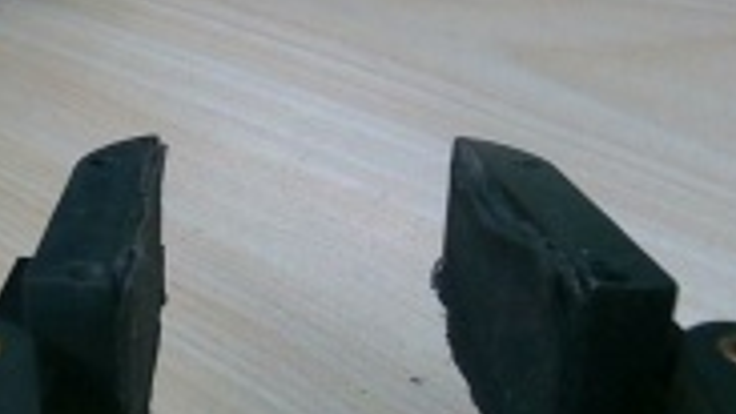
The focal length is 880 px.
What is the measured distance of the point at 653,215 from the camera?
0.19m

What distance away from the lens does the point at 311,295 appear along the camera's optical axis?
186 millimetres

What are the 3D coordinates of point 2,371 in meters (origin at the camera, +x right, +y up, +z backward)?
(-0.028, -0.013, -0.063)

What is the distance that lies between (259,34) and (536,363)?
0.17 meters

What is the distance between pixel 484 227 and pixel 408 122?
0.12m

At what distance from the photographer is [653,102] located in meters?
0.21

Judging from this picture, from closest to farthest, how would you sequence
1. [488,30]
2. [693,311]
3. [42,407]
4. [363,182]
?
[42,407]
[693,311]
[363,182]
[488,30]

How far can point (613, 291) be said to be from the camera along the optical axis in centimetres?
7.4

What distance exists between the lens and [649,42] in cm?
21.7

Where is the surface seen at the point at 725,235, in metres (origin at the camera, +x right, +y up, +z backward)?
(0.069, -0.005, -0.185)

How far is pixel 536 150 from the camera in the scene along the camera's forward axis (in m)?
0.20

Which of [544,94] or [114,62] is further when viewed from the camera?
[114,62]

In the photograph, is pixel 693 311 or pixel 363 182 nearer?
pixel 693 311

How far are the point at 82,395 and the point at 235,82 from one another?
16.2cm

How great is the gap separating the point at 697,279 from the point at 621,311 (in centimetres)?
11.3

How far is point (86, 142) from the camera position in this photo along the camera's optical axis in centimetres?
21.8

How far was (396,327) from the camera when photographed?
0.18 meters

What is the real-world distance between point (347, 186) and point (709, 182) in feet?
0.24

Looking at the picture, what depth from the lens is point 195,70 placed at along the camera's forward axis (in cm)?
22.9

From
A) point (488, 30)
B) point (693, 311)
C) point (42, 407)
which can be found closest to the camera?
point (42, 407)

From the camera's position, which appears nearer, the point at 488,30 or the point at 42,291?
the point at 42,291

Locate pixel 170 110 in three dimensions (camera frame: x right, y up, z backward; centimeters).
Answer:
(-5.1, 2.5, -22.2)

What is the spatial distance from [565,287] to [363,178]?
0.13 m
